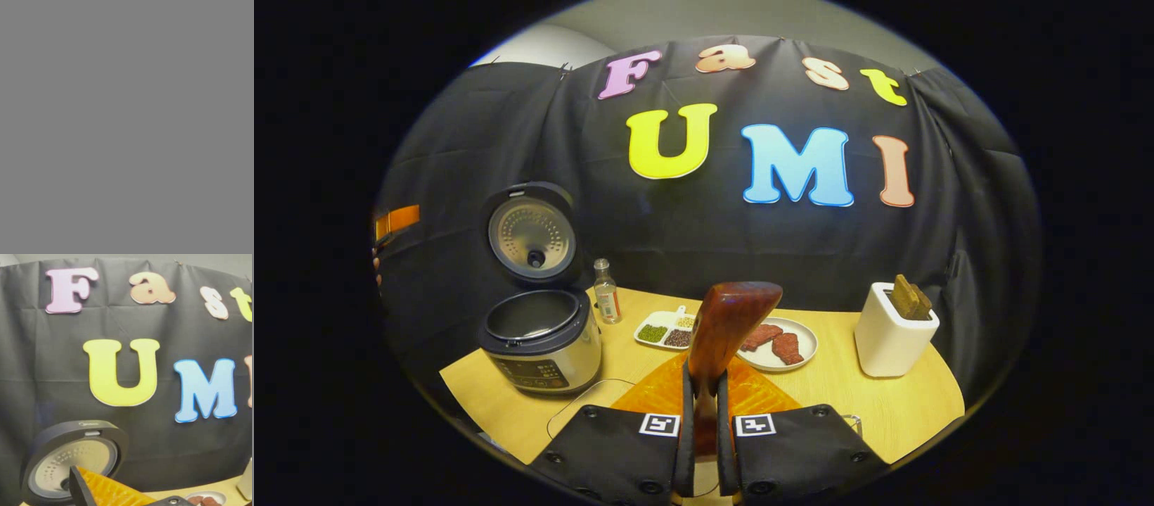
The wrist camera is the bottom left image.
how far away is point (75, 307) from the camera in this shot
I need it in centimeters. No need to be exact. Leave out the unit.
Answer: 94
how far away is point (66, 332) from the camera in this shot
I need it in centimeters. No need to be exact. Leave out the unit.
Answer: 90
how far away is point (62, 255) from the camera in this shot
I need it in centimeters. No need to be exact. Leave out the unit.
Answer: 246
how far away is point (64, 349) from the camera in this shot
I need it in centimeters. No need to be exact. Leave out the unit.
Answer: 88
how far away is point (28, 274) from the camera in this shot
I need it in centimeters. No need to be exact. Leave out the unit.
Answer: 95
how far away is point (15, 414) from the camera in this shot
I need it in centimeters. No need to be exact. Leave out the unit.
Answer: 77
